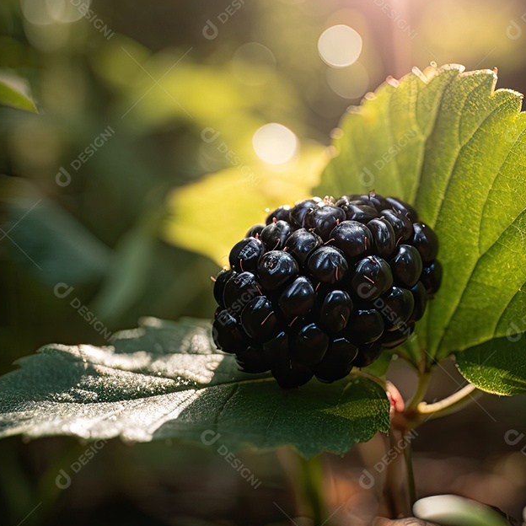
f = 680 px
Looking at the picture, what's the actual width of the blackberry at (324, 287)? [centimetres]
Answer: 1.9cm
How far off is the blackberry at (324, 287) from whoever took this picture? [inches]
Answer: 2.8in
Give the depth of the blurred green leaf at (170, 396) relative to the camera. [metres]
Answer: 0.072m
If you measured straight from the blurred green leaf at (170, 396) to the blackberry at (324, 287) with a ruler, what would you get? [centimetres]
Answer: 2.0cm
